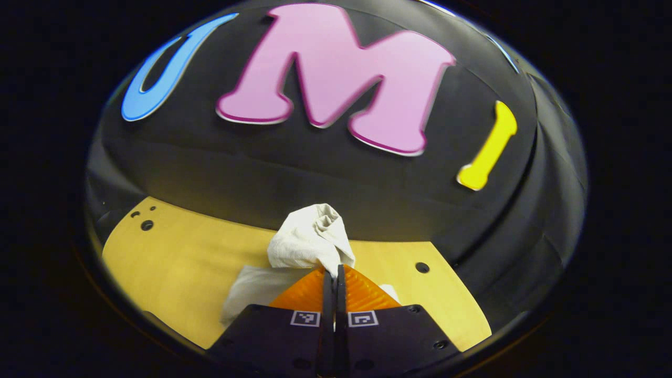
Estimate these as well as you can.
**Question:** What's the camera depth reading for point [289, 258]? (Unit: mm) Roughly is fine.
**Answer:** 152 mm

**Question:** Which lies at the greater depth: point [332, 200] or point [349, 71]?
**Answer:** Point [332, 200]

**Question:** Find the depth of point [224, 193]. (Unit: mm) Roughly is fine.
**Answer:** 312 mm

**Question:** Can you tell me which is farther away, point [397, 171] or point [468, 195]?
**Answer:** Point [468, 195]

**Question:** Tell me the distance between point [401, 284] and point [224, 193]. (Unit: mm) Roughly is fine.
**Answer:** 509 mm

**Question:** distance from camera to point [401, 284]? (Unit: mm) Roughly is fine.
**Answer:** 367 mm

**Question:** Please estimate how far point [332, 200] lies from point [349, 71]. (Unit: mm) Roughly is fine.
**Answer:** 270 mm

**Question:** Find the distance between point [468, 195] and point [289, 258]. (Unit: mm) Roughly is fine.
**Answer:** 499 mm

